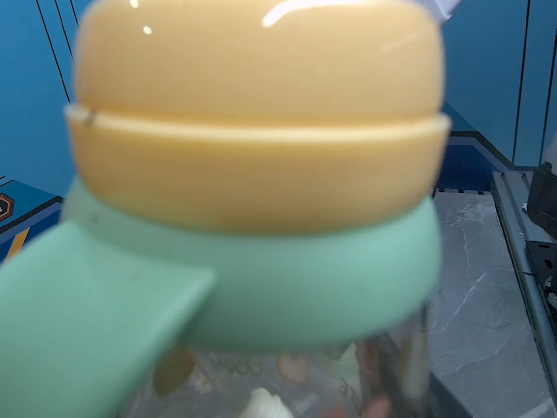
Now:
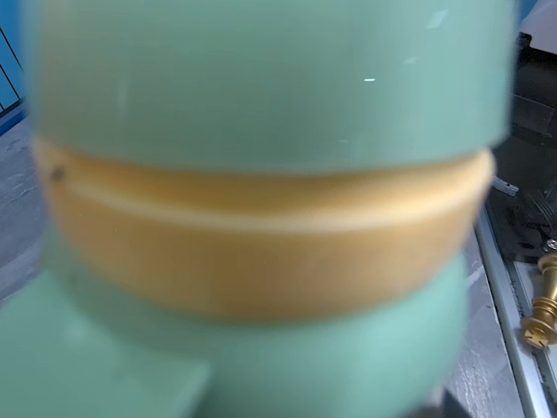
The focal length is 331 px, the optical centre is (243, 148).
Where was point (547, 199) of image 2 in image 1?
out of view
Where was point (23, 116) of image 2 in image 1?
hidden
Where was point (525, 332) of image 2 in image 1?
out of view
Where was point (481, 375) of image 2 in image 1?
out of view
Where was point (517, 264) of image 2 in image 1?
out of view
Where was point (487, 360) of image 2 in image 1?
out of view
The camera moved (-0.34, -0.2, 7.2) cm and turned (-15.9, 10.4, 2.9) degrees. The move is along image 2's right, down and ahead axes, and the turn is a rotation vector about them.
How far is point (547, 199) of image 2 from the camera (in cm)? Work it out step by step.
Same point in image 1: out of view, so can't triangulate
Depth by eye: about 32.0 cm
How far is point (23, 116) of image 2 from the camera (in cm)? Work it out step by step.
Same point in image 1: hidden, so can't triangulate
Depth by eye: about 65.7 cm
